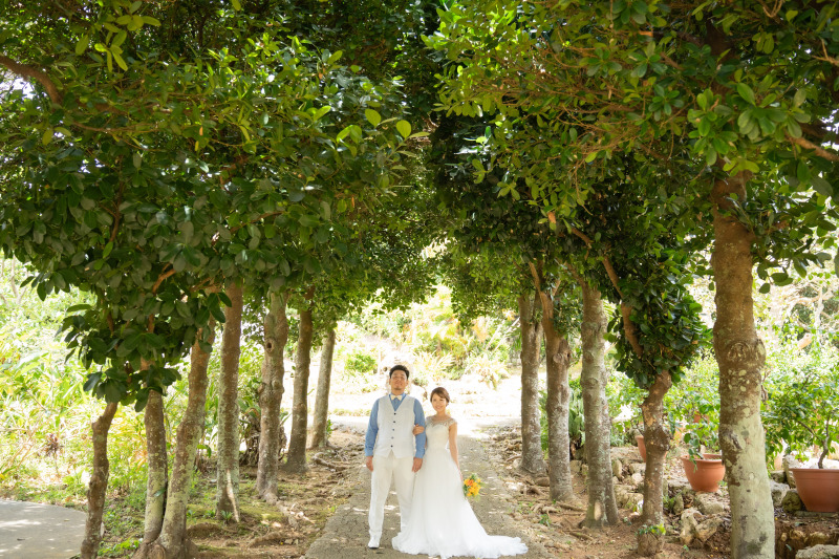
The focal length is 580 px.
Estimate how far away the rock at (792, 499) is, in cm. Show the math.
Edge pixels: (792, 489), (792, 513)
Physical size ≈ 26.5 cm
Size in the image = 513 - 489 = 24 px
Distance from the camera = focal length × physical size / size in the image = 580 × 26.5 / 24 = 640.4 cm
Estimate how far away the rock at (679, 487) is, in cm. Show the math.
Edge pixels: (667, 487), (691, 487)
Physical size ≈ 32.0 cm
Size in the image = 691 - 667 = 24 px
Distance from the camera = focal length × physical size / size in the image = 580 × 32.0 / 24 = 773.3 cm
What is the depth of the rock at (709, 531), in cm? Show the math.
Edge pixels: (696, 538), (719, 517)
Physical size ≈ 30.7 cm
Size in the image = √((719 - 696)² + (538 - 517)²) = 31 px
Distance from the camera = focal length × physical size / size in the image = 580 × 30.7 / 31 = 574.4 cm
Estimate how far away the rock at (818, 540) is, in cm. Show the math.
Edge pixels: (805, 542), (830, 538)
Physical size ≈ 22.9 cm
Size in the image = √((830 - 805)² + (542 - 538)²) = 25 px
Distance from the camera = focal length × physical size / size in the image = 580 × 22.9 / 25 = 531.3 cm
